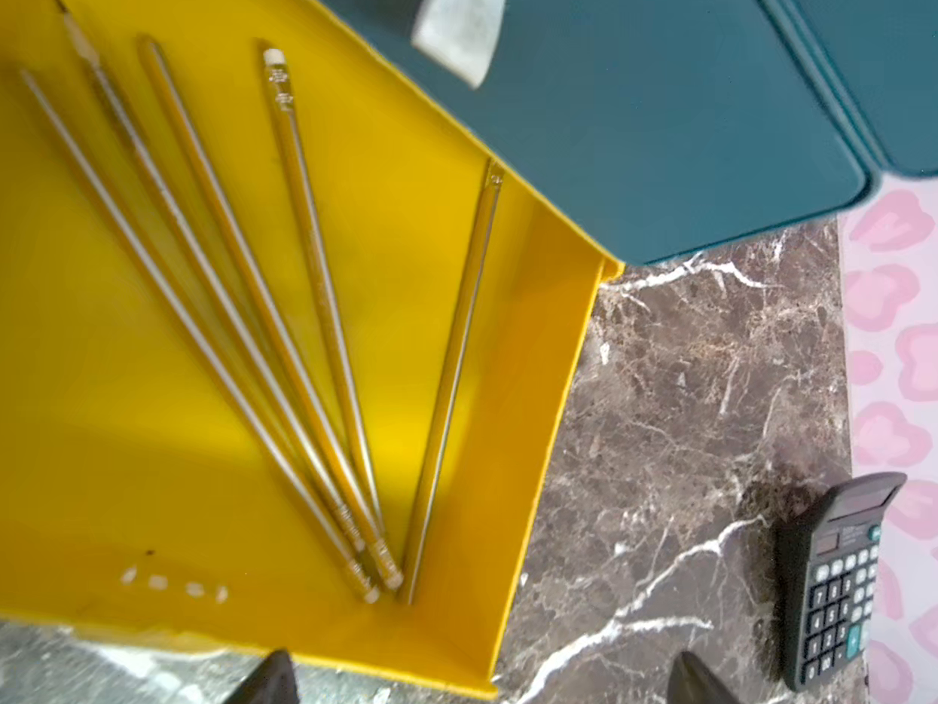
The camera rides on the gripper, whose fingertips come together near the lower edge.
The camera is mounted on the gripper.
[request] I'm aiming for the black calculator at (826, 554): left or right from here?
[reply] right
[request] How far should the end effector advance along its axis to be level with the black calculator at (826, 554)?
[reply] 20.7 centimeters
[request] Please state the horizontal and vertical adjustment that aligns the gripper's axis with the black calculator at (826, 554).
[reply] right by 24.3 centimeters; down by 16.8 centimeters
